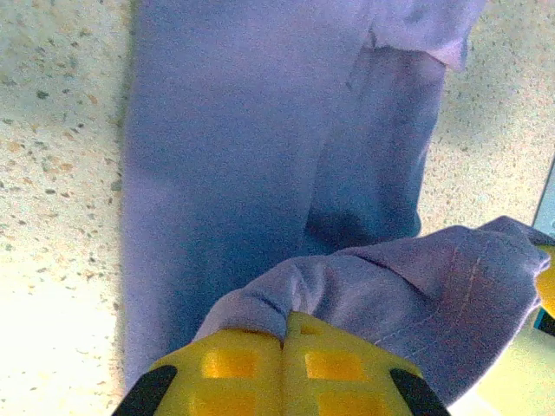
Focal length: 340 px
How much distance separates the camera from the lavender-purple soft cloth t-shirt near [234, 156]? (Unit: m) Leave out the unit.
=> 0.144
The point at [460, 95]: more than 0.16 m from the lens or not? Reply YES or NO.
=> YES.
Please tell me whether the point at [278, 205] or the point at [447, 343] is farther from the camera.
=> point at [278, 205]
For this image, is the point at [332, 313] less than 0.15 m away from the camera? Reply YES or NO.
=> YES.
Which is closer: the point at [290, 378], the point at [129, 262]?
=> point at [290, 378]
